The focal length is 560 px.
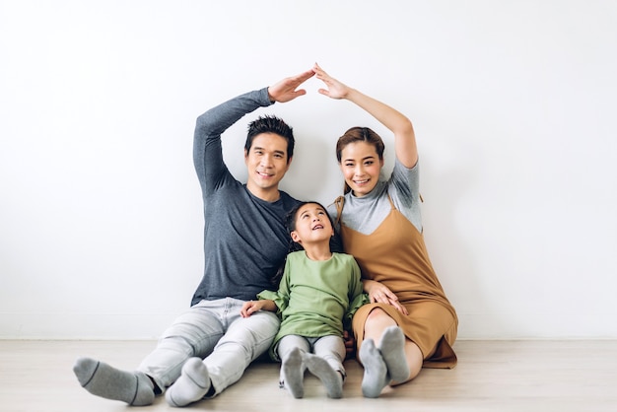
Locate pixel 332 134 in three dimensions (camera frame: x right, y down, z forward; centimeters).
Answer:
(9, -27, 210)

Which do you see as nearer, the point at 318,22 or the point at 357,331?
the point at 357,331

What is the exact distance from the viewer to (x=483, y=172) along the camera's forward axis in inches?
82.4

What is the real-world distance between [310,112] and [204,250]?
2.14 feet

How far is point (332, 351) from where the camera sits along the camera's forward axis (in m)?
1.68

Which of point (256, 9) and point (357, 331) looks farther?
point (256, 9)

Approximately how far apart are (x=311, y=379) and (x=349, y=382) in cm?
11

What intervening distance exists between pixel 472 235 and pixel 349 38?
2.86 feet

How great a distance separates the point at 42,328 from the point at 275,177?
3.50 feet

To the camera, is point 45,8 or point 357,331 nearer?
point 357,331

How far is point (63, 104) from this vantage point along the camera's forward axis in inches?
83.0

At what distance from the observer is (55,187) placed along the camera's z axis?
6.96 feet

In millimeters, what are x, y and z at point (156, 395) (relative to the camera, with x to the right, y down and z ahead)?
(-410, 511, 1498)

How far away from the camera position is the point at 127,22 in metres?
2.08

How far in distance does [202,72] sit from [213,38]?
0.13m

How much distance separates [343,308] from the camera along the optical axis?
6.03 feet

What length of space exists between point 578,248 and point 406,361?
1028mm

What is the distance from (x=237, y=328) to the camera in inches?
68.4

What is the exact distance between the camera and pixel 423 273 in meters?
1.96

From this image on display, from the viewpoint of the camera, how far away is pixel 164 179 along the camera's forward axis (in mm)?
2117

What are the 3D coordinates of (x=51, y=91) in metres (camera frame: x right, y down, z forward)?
(-0.97, -0.43, 2.11)
